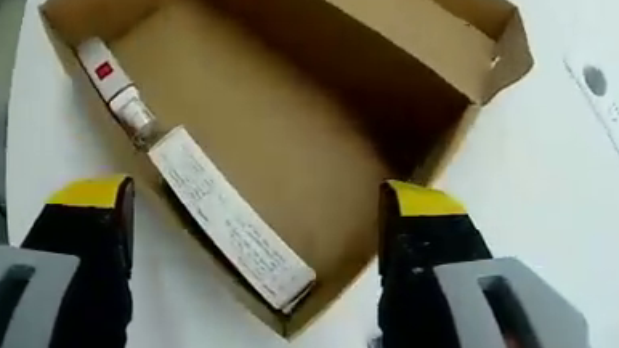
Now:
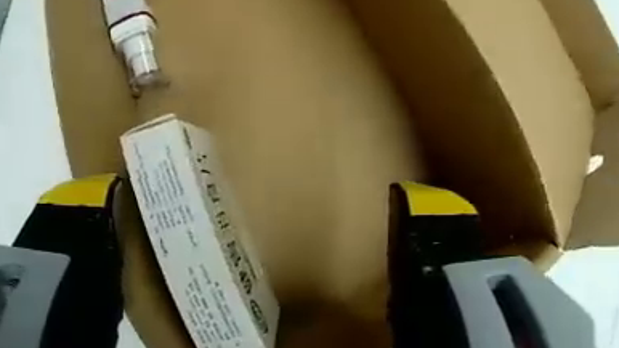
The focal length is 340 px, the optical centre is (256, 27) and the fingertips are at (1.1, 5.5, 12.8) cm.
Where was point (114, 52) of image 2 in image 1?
[116, 119]
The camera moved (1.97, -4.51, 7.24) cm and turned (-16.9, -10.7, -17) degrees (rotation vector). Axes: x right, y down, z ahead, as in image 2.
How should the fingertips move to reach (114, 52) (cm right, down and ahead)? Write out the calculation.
Same point in image 1: (116, 119)
Lens distortion: too large to triangulate
Depth ~ 19.4 cm
Right of the camera ~ -8.6 cm
Down from the camera ~ 1.5 cm
From the fingertips = (right, down, depth) - fingertips = (-8.6, 1.5, 19.4) - (1.1, 5.5, 12.8) = (-9.7, -4.0, 6.6) cm
Between the fingers? no
